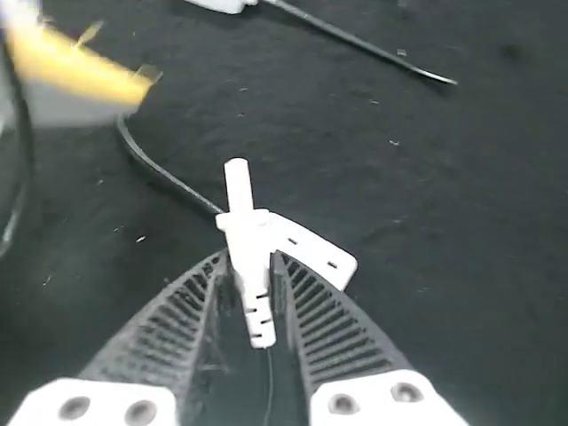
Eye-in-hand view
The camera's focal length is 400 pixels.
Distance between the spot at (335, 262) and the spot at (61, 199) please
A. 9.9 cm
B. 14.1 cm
B.

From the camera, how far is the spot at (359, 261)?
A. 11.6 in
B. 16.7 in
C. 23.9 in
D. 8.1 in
D.

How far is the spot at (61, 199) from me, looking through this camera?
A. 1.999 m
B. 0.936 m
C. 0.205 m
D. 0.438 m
C.

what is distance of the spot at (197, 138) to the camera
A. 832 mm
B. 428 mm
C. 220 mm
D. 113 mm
C.

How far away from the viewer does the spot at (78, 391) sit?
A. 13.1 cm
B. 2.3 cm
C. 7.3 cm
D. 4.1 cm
C.

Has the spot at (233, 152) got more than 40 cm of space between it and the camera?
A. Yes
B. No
B.

